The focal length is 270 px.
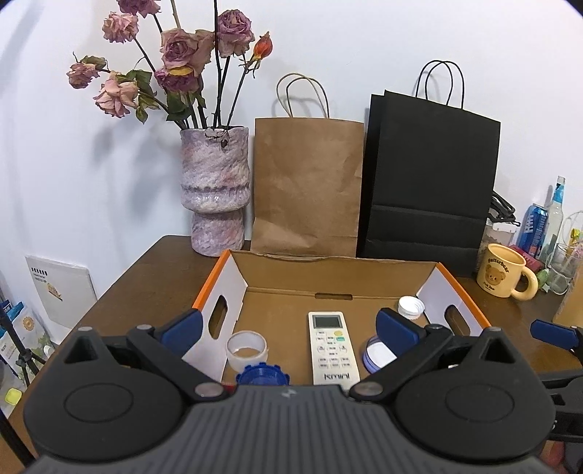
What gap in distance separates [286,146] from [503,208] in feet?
1.484

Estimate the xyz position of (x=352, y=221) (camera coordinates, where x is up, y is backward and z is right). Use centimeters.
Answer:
(3.9, -50.1, 11.8)

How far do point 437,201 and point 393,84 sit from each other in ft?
0.834

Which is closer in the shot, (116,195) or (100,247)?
(116,195)

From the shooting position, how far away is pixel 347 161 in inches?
18.57

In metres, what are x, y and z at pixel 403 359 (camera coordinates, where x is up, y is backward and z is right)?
(-0.035, -0.072, 0.035)

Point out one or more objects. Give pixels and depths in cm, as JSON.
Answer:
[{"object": "blue-rimmed lid", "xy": [377, 356], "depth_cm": 28.9}, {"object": "yellow bear mug", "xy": [505, 275], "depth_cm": 39.5}, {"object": "white remote control", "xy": [332, 346], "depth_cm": 29.1}, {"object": "open cardboard box", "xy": [339, 272], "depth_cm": 39.9}, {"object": "brown paper bag", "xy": [306, 186], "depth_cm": 49.0}, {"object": "black paper bag", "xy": [430, 182], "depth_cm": 42.7}]

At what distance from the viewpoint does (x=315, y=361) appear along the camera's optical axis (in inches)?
10.56

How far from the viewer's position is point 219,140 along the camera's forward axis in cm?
41.4

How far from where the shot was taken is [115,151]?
546 millimetres

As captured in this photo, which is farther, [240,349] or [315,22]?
[315,22]

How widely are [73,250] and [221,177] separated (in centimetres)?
64.5

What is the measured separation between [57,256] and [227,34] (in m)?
0.903

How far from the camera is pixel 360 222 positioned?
0.509m

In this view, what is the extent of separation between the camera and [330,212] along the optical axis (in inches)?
19.56

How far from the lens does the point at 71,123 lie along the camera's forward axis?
1.673 ft

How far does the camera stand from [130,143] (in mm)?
537

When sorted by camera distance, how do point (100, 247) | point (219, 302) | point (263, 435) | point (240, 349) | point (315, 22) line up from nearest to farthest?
1. point (263, 435)
2. point (240, 349)
3. point (219, 302)
4. point (315, 22)
5. point (100, 247)
